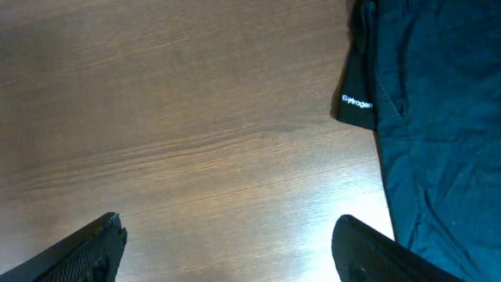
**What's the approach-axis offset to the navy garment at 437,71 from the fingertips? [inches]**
12.3 inches

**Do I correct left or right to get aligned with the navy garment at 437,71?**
right

